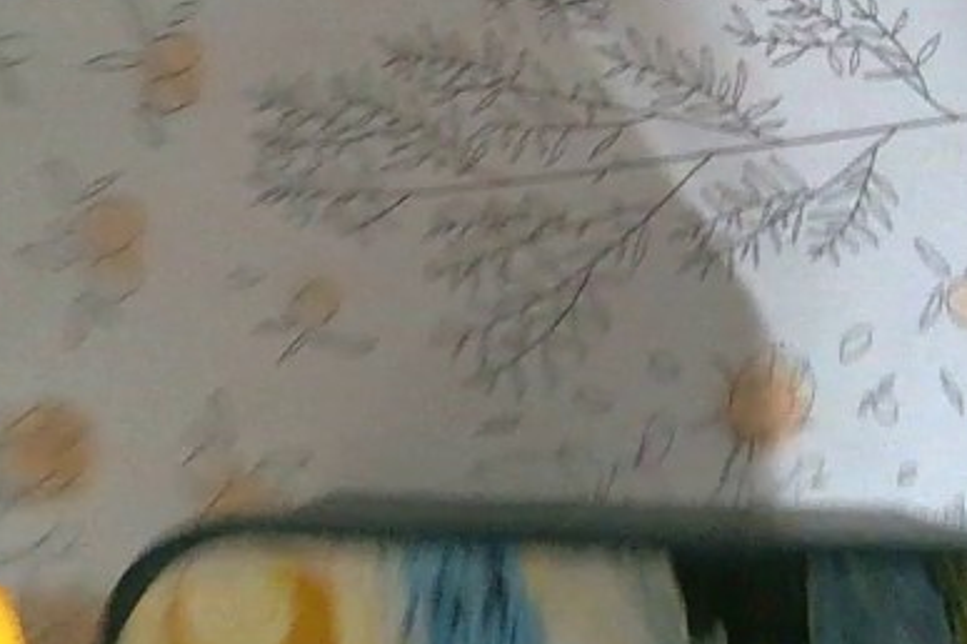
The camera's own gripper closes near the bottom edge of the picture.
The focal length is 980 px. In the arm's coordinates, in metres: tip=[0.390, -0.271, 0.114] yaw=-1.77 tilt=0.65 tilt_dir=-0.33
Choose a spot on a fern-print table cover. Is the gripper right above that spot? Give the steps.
Fern-print table cover: pixel (248, 86)
Spot straight below the gripper: (459, 542)
Gap right in the picture ≈ -0.042 m
Gap up in the picture ≈ 0.091 m
Picture right, in the arm's axes = (cos(yaw), sin(yaw)) = (cos(-1.77), sin(-1.77)) = (-0.198, -0.980)
Picture up, in the arm's axes = (-sin(yaw), cos(yaw)) = (0.980, -0.198)
Move = gap right × picture right + gap up × picture up = -0.042 × (-0.198, -0.980) + 0.091 × (0.980, -0.198) = (0.097, 0.023) m
New position = tip + move = (0.390, -0.271) + (0.097, 0.023) = (0.487, -0.248) m
Distance to move = √(0.097² + 0.023²) = 0.100 m
Lined up (within 0.02 m)? 0.100 ≥ 0.02, so no
